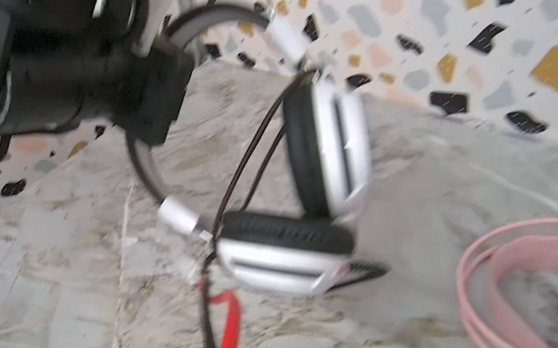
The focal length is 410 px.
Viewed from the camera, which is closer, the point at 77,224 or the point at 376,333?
the point at 376,333

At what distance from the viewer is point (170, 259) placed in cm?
49.8

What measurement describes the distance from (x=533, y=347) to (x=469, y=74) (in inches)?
15.95

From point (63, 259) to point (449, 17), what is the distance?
61.1cm

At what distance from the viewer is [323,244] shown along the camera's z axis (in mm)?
289

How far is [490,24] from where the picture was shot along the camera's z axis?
61.2 centimetres

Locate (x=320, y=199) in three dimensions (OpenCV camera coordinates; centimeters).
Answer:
(2.6, 1.8, 29.5)

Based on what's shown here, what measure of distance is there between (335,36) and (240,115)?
201mm

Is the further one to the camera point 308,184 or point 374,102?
point 374,102

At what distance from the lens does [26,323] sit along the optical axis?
43.8cm

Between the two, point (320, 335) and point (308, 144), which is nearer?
point (308, 144)

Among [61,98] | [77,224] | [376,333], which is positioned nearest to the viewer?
[61,98]

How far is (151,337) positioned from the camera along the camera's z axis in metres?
0.42

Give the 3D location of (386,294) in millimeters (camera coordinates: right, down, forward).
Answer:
(109, 120, 447)

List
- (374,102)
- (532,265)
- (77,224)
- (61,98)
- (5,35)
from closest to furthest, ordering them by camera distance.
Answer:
1. (5,35)
2. (61,98)
3. (532,265)
4. (77,224)
5. (374,102)

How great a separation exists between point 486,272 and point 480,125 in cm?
28.3

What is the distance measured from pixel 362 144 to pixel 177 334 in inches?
10.78

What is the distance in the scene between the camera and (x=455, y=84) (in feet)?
2.22

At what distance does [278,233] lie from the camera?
0.29 metres

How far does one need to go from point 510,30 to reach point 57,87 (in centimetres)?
57.5

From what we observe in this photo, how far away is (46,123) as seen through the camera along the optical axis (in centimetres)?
21.6

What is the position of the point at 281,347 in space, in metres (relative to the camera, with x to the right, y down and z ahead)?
(0.001, 0.164, 0.405)

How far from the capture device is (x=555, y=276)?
1.492ft
